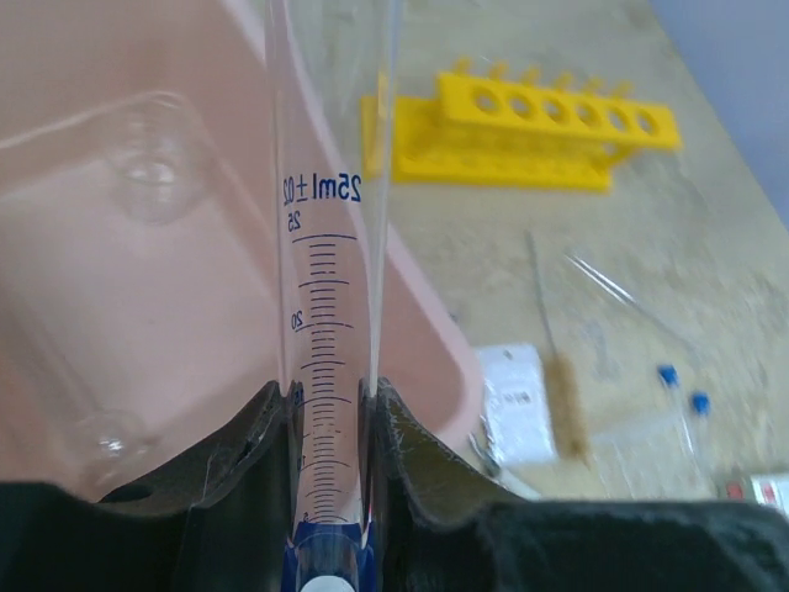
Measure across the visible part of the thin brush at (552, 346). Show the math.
Physical span: about 19.8 cm
Endpoints: (530, 232), (575, 458)
Span in the image = sqrt((575 - 530)^2 + (458 - 232)^2) = 230 px
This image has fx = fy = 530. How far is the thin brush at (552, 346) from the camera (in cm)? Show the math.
Depth = focal length * physical span / span in the image = 530 * 19.8 / 230 = 45.6 cm
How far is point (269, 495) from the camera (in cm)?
9.8
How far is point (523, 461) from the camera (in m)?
0.416
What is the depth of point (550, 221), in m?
0.492
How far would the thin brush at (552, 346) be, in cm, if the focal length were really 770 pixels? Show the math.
Depth = focal length * physical span / span in the image = 770 * 19.8 / 230 = 66.3 cm
